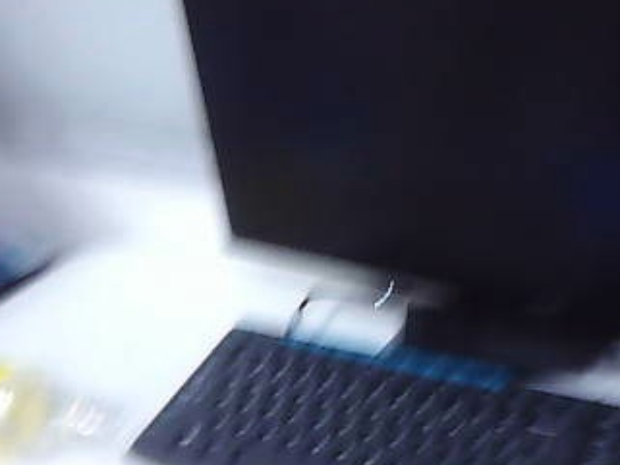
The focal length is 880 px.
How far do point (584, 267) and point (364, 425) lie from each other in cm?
18.0

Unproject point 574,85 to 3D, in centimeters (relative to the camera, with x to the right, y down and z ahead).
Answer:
(14.8, -8.3, 48.3)

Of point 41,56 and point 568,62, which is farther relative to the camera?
point 41,56

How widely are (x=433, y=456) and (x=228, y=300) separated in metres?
0.305

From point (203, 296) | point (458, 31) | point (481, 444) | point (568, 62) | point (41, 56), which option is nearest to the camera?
point (568, 62)

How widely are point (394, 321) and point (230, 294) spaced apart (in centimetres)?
16.2

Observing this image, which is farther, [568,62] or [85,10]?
[85,10]

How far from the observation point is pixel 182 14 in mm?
630

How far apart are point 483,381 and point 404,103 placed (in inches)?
7.76

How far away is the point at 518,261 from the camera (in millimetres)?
561

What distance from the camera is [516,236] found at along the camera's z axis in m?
0.553

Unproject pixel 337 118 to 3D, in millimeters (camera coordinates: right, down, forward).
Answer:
(18, -76, 593)

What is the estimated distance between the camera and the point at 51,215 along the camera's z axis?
97.7 centimetres

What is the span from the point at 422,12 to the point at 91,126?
487 millimetres

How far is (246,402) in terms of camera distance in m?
0.624

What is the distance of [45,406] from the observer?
63.6 cm

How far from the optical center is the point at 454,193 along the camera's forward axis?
56.6 centimetres

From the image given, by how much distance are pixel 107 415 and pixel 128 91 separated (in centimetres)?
32.4

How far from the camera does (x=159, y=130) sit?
0.867 m

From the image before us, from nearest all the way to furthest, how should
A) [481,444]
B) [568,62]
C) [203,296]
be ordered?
[568,62] → [481,444] → [203,296]

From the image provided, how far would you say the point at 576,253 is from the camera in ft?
1.749

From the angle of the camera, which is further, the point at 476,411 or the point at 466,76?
the point at 476,411

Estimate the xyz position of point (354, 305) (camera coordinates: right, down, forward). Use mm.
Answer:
(38, 63, 760)
